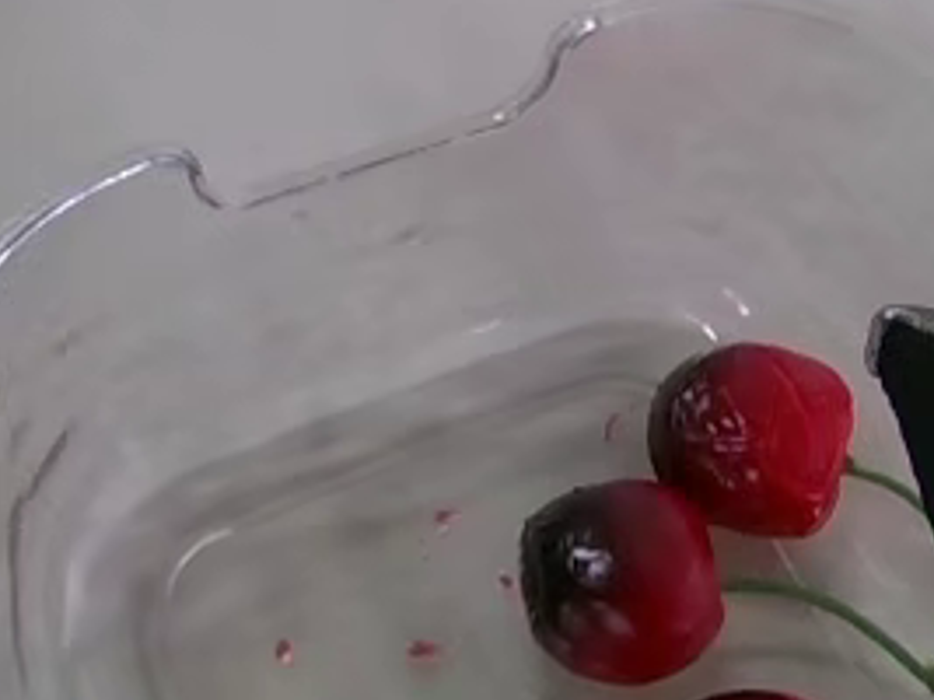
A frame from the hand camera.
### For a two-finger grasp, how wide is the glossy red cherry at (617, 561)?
29 mm.

